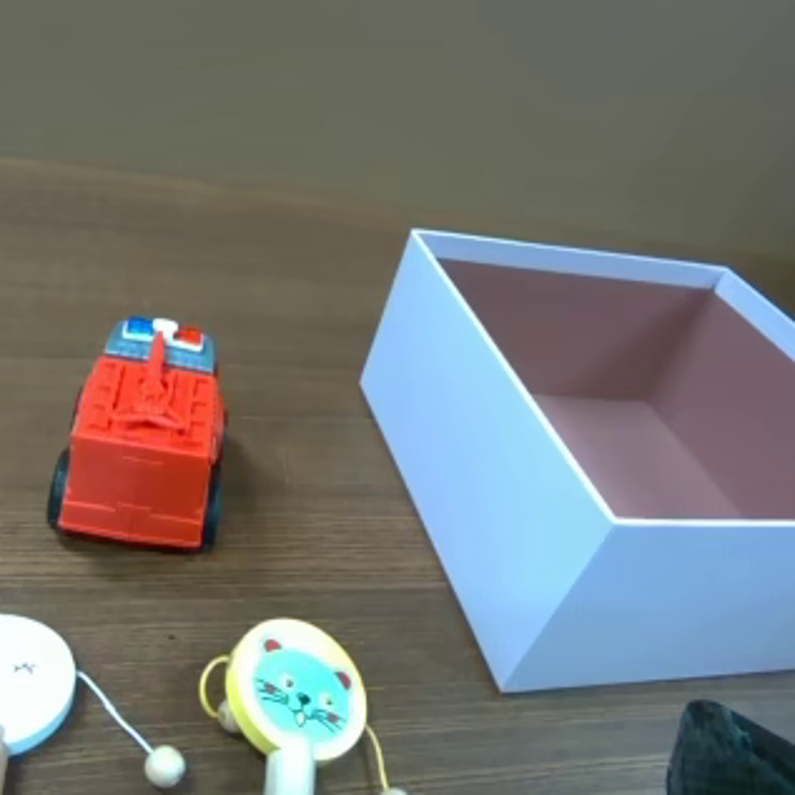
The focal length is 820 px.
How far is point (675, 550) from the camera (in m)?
0.258
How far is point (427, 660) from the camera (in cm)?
30.7
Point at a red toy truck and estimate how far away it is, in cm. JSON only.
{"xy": [136, 490], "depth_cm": 28.1}
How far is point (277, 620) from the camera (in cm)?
28.1
